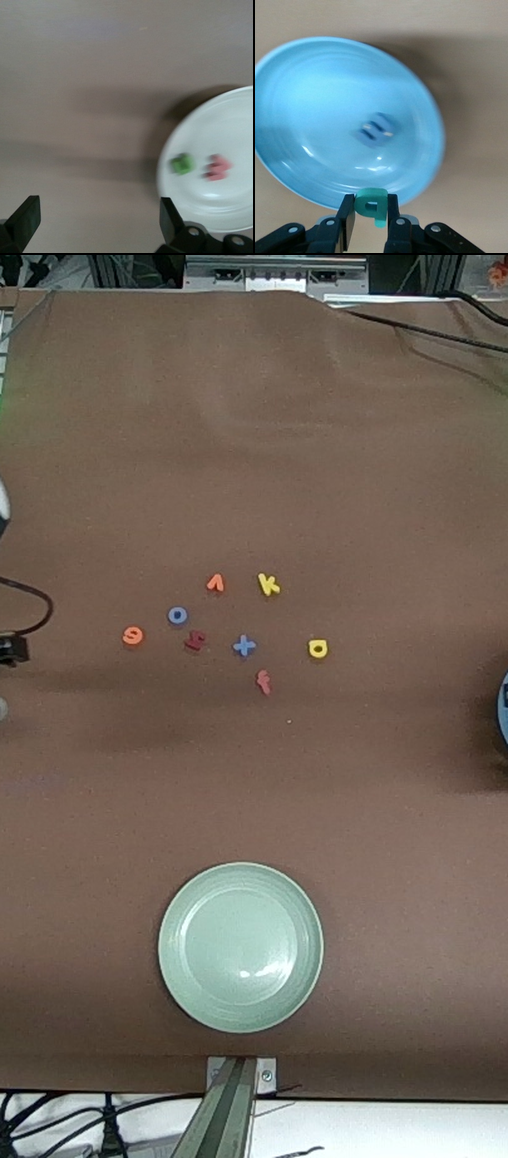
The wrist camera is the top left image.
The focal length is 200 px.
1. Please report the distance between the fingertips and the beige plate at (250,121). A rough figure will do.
Approximately 20 centimeters.
